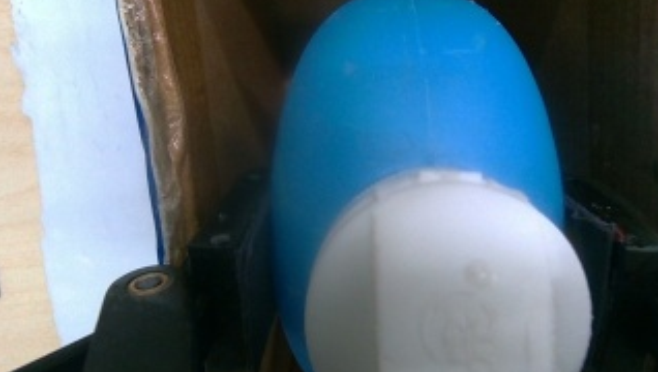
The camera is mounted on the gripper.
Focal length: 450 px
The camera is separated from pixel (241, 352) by 0.075 metres.
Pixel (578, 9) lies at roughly 0.104 metres from the camera.
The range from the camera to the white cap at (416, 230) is 0.057 metres.
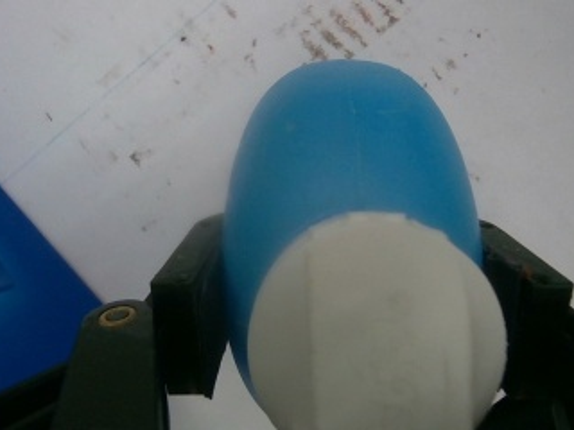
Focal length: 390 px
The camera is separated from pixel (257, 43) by 0.229 metres.
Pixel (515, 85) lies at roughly 0.222 metres from the camera.
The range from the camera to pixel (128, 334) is 0.065 metres.
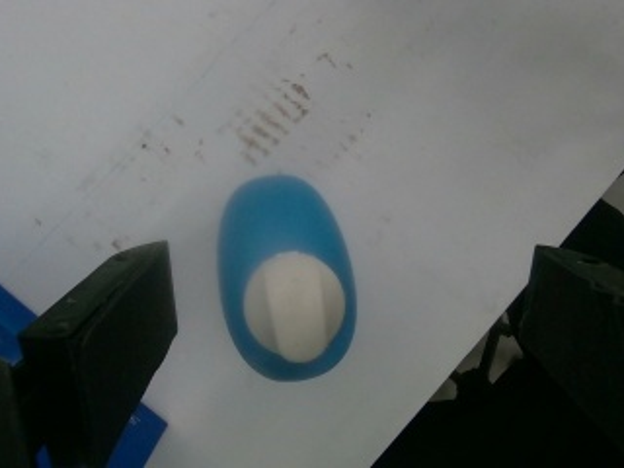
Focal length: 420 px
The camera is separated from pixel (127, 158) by 0.311 metres.
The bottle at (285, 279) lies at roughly 0.132 metres from the camera.
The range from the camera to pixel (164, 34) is 0.317 metres.
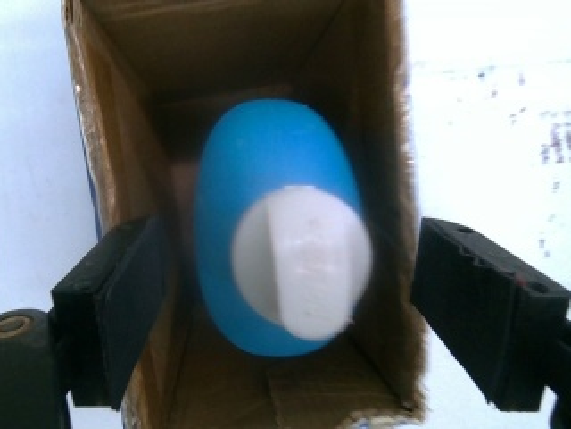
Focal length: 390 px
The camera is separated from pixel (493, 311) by 0.076 metres.
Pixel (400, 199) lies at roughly 0.126 metres from the camera.
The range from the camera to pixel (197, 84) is 0.230 metres.
